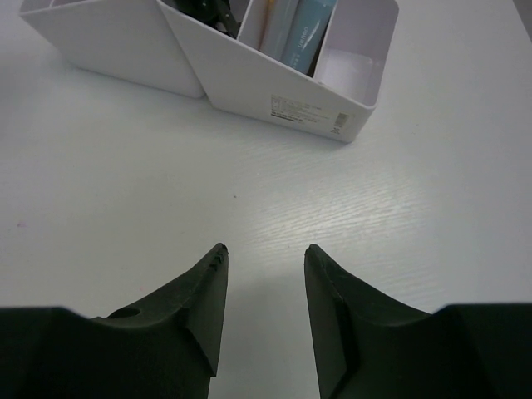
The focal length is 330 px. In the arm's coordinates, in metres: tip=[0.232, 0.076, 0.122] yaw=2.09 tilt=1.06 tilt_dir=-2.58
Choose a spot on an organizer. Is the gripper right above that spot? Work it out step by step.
Organizer: pixel (122, 39)
Spot straight below the gripper: (277, 262)
Offset right in the image ≈ -0.111 m
Offset up in the image ≈ 0.161 m
Image right, in the arm's axes = (cos(yaw), sin(yaw)) = (cos(2.09), sin(2.09)) = (-0.496, 0.868)
Image up, in the arm's axes = (-sin(yaw), cos(yaw)) = (-0.868, -0.496)
Move = offset right × image right + offset up × image up = -0.111 × (-0.496, 0.868) + 0.161 × (-0.868, -0.496) = (-0.085, -0.176) m
Target = tip + move = (0.232, 0.076) + (-0.085, -0.176) = (0.147, -0.100) m
Distance to move = √((-0.085)² + (-0.176)²) = 0.195 m
Lined up (within 0.02 m)? 0.195 ≥ 0.02, so no
